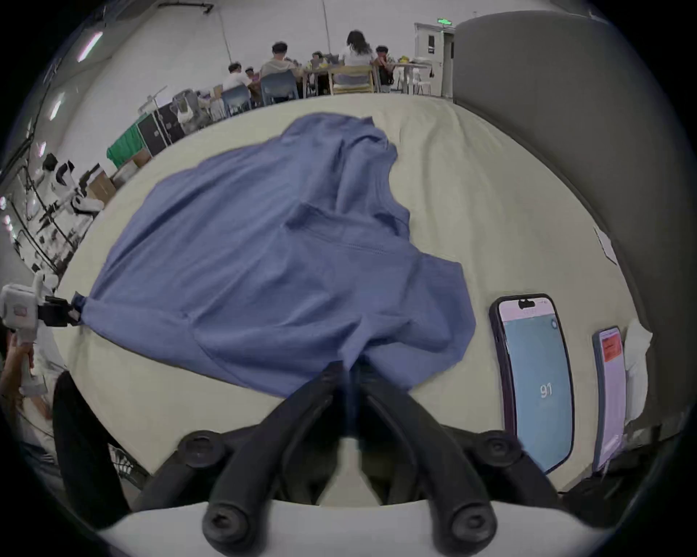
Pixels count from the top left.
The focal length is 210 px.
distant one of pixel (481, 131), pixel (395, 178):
pixel (481, 131)
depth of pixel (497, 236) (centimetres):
19.3
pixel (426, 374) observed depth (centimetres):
10.8
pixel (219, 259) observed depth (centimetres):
19.2
